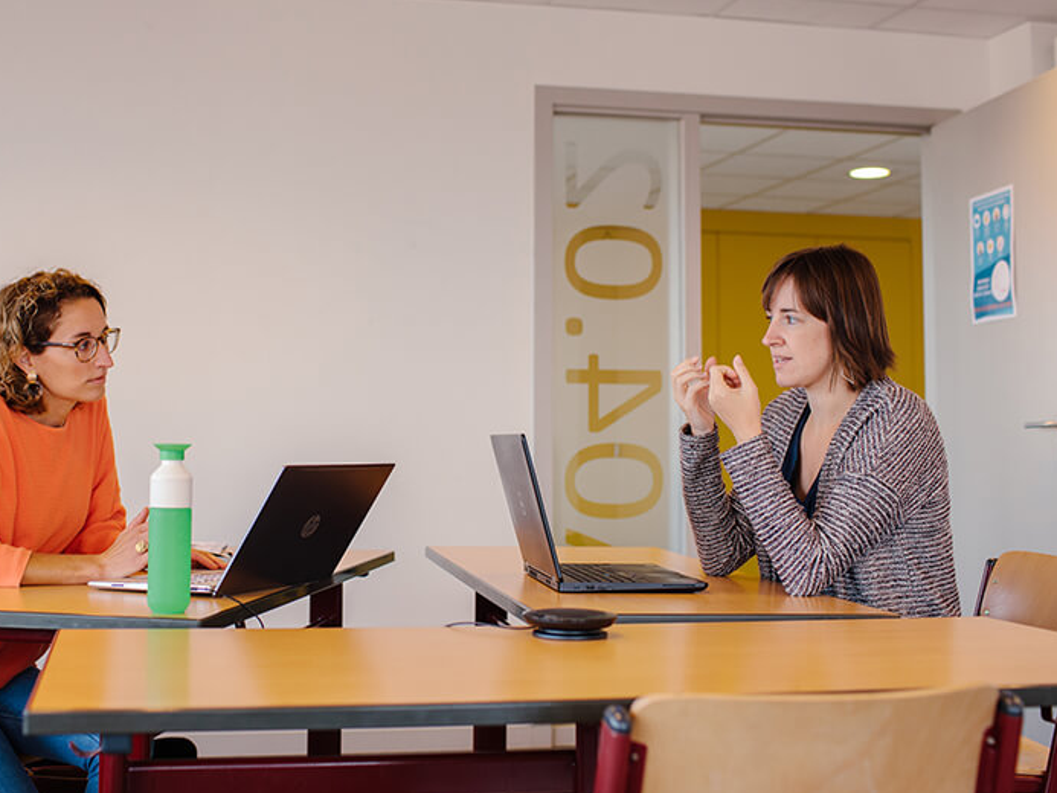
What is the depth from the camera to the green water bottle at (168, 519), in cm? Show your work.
Opposite edges: (172, 443), (167, 616)
Physical size across the line of sight ≈ 25.3 cm
Size in the image = √((172 − 167)² + (616 − 443)²) = 173 px
Focal length ≈ 1100 px
Distance = focal length × physical size / size in the image = 1100 × 25.3 / 173 = 160.9 cm
